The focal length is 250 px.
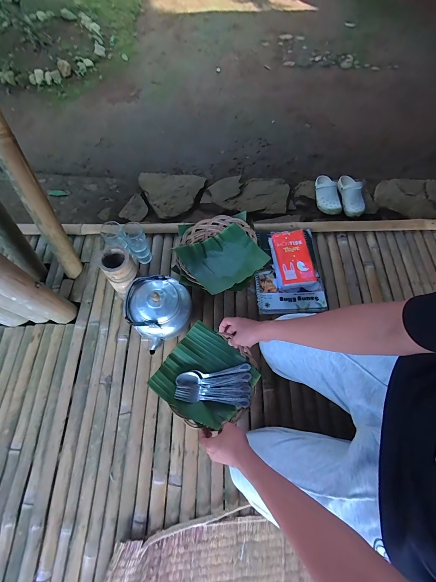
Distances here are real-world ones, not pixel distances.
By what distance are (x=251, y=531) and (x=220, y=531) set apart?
2.90 inches

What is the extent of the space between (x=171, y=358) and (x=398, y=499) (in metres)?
0.508

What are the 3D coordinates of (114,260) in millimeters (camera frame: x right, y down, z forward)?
(-282, -83, 675)

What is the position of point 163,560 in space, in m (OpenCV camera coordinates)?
(-0.125, 0.617, 0.570)

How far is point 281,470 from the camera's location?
480 millimetres

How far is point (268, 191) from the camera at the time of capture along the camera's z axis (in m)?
1.397

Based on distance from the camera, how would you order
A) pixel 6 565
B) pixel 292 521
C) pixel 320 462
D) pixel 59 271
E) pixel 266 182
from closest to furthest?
pixel 292 521
pixel 320 462
pixel 6 565
pixel 59 271
pixel 266 182

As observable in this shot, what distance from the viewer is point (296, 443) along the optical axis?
1.738 feet

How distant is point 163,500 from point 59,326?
22.69 inches

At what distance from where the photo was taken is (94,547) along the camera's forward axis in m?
0.584

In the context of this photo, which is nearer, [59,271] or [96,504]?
[96,504]

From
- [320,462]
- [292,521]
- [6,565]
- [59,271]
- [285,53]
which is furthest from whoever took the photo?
[285,53]

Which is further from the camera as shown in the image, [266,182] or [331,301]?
[266,182]

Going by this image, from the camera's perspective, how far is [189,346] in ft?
2.211

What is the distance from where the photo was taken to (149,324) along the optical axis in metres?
0.660

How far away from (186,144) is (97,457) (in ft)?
5.664

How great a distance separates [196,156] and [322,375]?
156.8 centimetres

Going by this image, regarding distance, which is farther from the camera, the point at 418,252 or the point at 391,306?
the point at 418,252

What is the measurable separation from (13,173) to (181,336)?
0.599 metres

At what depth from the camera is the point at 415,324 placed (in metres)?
0.329

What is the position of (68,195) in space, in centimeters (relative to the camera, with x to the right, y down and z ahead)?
(-88.7, -56.7, 147.5)

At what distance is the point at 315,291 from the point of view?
31.54 inches

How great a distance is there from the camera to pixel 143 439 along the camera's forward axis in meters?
0.673
